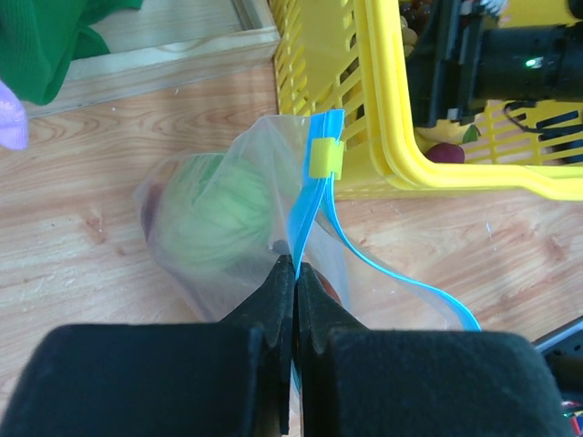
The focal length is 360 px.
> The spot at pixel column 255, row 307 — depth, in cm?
9.2 centimeters.
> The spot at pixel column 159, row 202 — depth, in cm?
33.8 centimeters.
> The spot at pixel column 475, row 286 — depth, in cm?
48.8 centimeters.
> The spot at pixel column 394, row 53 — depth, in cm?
16.9 centimeters.
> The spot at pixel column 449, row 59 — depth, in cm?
28.1 centimeters.
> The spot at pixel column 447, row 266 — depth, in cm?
47.4 centimeters.
